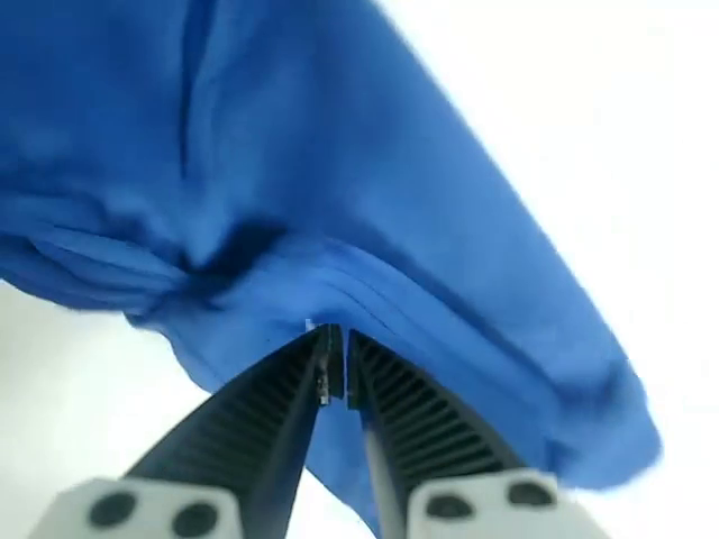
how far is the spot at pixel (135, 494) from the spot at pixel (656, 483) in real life Approximately 8.1 in.
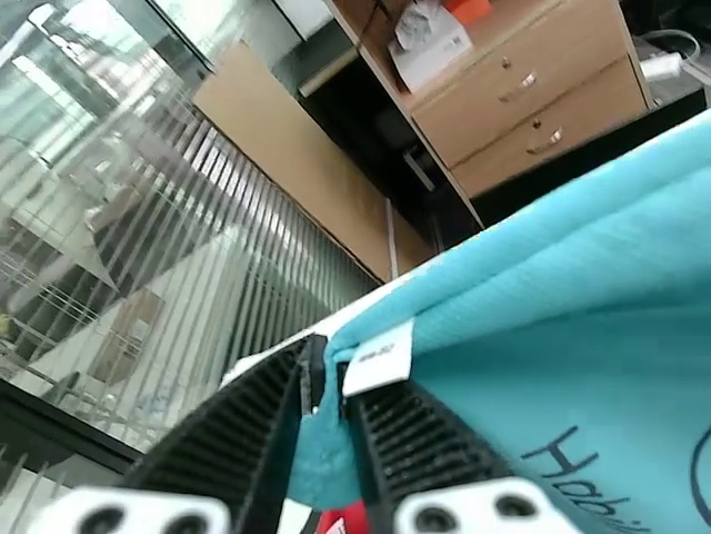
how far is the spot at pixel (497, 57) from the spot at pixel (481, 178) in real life Approximately 15.0 in.
